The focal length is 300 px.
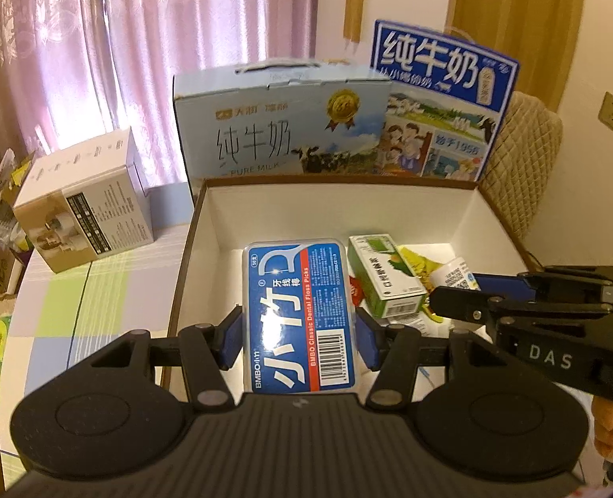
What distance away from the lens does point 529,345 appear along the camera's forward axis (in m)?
0.094

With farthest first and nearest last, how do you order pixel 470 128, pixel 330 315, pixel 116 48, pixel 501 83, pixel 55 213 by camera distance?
pixel 116 48
pixel 470 128
pixel 501 83
pixel 55 213
pixel 330 315

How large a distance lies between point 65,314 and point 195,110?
31.3 cm

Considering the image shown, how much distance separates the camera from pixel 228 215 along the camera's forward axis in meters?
0.340

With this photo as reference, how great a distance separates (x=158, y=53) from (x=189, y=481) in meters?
1.328

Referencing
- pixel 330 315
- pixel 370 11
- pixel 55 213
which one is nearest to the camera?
pixel 330 315

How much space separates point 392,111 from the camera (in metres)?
0.413

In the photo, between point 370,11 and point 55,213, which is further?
point 370,11

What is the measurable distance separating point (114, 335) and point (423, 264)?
0.396 m

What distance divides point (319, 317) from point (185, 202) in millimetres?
388

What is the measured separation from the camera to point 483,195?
325 millimetres

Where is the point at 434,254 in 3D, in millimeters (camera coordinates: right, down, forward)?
(185, 9, 401)

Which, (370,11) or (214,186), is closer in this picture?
(214,186)

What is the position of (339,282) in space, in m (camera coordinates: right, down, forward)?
(0.016, 0.016, 0.143)

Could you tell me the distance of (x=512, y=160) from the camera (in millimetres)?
553

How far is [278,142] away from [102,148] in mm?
244

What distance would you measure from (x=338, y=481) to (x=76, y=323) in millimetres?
395

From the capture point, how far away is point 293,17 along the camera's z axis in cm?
91.6

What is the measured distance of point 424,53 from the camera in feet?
1.085

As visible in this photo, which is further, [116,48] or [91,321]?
[116,48]

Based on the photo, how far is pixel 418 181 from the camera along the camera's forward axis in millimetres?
327

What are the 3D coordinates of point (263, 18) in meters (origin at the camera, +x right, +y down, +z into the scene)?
(-0.170, -0.928, 0.918)

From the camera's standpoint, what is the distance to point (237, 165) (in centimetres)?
34.6
